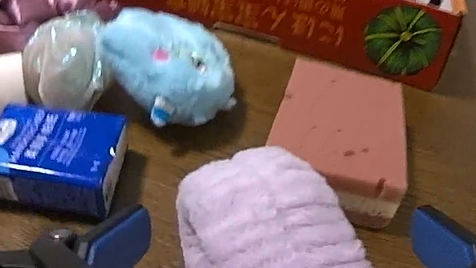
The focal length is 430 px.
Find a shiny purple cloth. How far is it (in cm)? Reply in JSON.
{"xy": [18, 11], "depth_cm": 24.4}
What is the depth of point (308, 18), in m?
0.33
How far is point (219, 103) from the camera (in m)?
0.24
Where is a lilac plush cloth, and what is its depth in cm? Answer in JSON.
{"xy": [274, 253], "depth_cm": 11.5}
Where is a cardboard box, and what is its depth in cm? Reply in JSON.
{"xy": [306, 6], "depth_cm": 32.4}
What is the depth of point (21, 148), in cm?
17.9
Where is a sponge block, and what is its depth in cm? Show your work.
Pixel: (341, 119)
Opposite edges: (273, 124), (406, 162)
Size in the image = sqrt((406 - 273)^2 + (162 - 124)^2) = 138 px
Physical size ≈ 6.9 cm
Depth = focal length * physical size / size in the image = 430 * 6.9 / 138 = 21.5 cm
